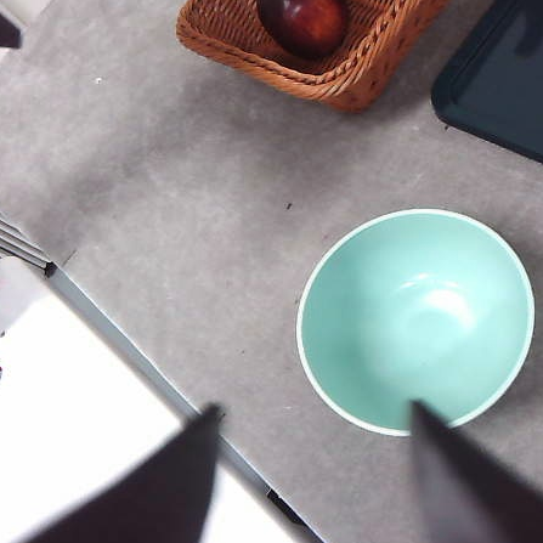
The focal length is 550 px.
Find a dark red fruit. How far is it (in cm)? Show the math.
Location: (306, 24)
Opposite edges: (265, 28), (345, 28)
Apparent size = 345 − 265 = 80 px
Physical size ≈ 6.0 cm
Distance from the camera = focal length × physical size / apparent size = 550 × 6.0 / 80 = 41.2 cm
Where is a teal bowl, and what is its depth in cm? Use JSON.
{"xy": [417, 312], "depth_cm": 32.9}
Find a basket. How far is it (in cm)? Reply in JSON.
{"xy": [220, 28], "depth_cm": 44.8}
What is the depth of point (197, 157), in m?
0.461
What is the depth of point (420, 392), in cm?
31.0
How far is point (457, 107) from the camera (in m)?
0.370
